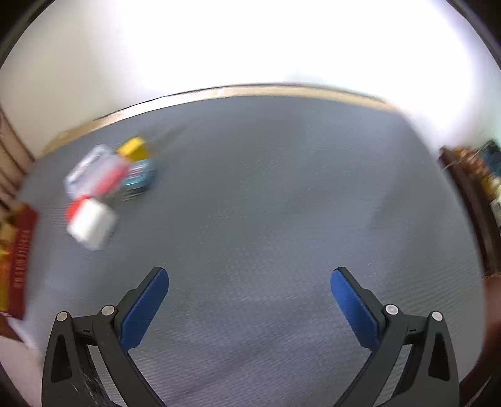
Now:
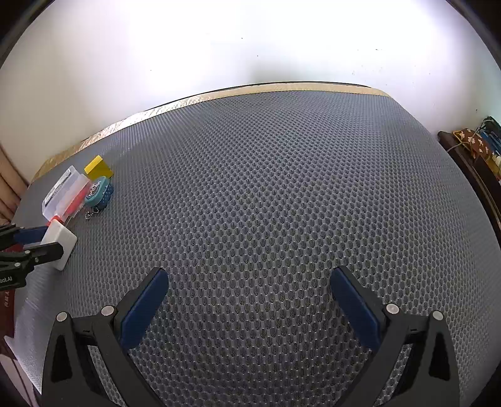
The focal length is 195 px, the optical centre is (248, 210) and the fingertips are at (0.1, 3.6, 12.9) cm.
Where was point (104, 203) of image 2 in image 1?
[148, 186]
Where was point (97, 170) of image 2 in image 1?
[138, 153]
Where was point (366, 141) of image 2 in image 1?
[376, 153]
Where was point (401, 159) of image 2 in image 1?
[403, 171]
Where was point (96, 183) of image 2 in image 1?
[139, 166]
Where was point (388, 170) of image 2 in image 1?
[391, 179]
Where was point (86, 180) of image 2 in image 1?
[120, 161]
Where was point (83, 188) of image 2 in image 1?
[118, 170]
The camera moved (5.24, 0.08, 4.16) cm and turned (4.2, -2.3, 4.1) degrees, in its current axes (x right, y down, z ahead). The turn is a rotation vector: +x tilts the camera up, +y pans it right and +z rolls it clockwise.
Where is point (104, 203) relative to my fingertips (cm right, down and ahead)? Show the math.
Same point in image 1: (148, 186)
Lens distortion: too large to triangulate
Estimated depth ≈ 19.1 cm
Right of the camera ≈ -17.6 cm
Down from the camera ≈ -0.9 cm
Offset = (right, down, depth) - fingertips = (-17.6, -0.9, 19.1) - (0.1, 3.6, 12.9) = (-17.7, -4.5, 6.2) cm
Between the fingers? no
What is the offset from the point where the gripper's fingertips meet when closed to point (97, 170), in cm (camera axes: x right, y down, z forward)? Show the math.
Same point in image 1: (138, 153)
Lens distortion: too large to triangulate
Estimated depth ≈ 20.1 cm
Right of the camera ≈ -20.4 cm
Down from the camera ≈ -5.5 cm
Offset = (right, down, depth) - fingertips = (-20.4, -5.5, 20.1) - (0.1, 3.6, 12.9) = (-20.5, -9.1, 7.2) cm
Between the fingers? no
